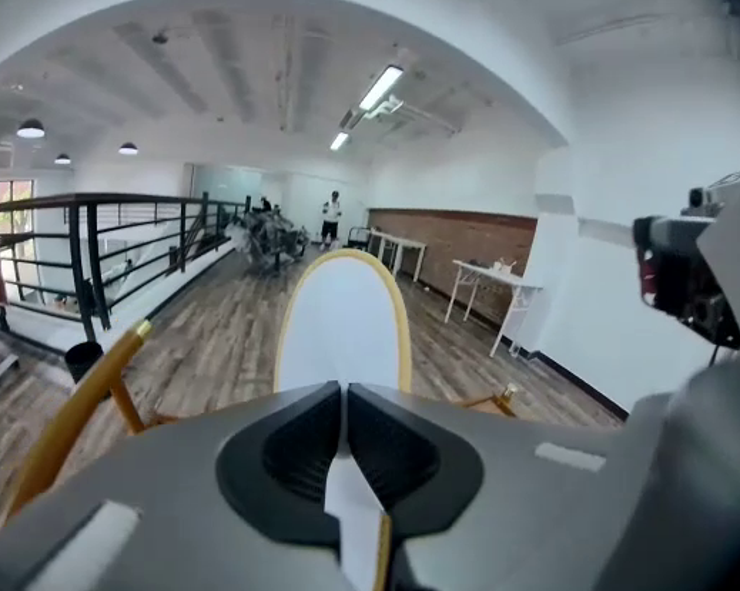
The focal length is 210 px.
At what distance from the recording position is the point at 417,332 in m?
2.219

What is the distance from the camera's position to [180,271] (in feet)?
6.697

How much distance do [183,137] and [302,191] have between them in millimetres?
3800

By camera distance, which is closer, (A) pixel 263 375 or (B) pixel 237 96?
(A) pixel 263 375

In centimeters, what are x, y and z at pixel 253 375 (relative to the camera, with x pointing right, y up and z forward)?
(-70.5, -50.7, 116.8)

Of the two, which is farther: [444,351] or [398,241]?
[398,241]

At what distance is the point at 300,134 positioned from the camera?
4647mm

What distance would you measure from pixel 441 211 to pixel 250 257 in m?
3.200

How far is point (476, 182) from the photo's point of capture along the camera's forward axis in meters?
2.729

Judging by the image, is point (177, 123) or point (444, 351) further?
point (177, 123)

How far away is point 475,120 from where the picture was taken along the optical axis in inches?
100.57

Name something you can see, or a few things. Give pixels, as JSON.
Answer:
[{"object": "yellow-edged sole", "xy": [341, 315]}]

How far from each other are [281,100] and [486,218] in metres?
4.535

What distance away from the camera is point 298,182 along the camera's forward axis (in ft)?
16.878

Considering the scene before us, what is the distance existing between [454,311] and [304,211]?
15.355 feet

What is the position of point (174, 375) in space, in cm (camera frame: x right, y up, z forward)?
(-112.7, -50.2, 92.8)

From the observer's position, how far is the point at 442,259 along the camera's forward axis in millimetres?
3586

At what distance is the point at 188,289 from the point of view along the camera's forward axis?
74.91 inches
